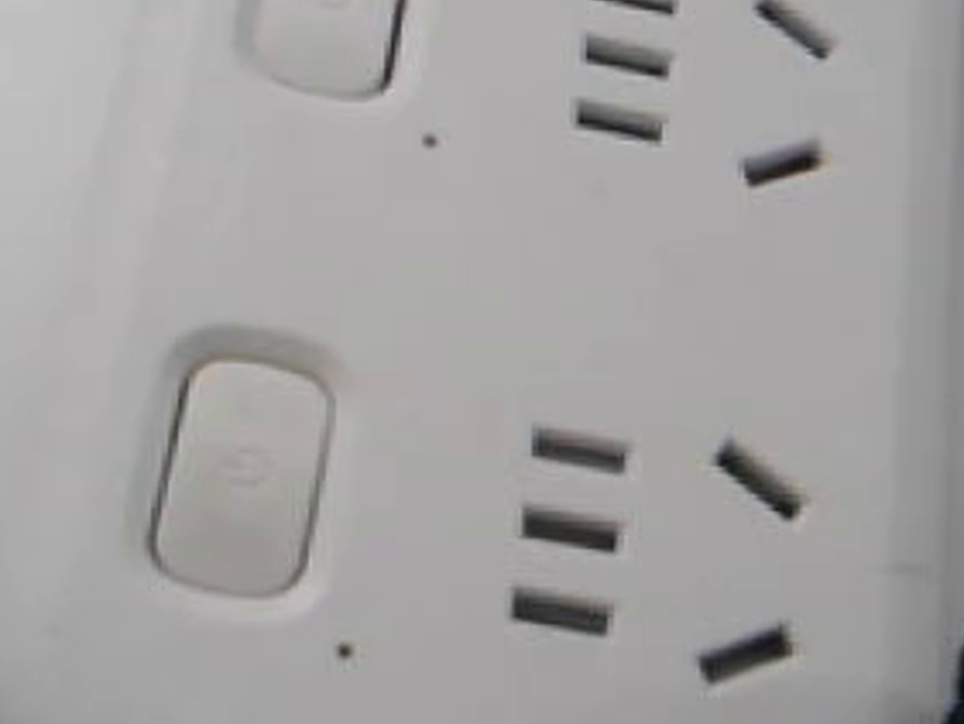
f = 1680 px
**How wide is the end switch, so I know how far to open the claw (cm)?**
1.1 cm

**Could you tell me how long the end switch is in the real world?
1: 1.8 cm 2: 3.2 cm**
1

**The strip seen at column 519, row 313 is how far from the end switch seen at column 241, row 471?
1: 2.5 cm 2: 5.0 cm**
1

**Please report the distance between the lens and the strip.
1: 1.3 cm 2: 6.1 cm 3: 2.9 cm 4: 13.2 cm**
4

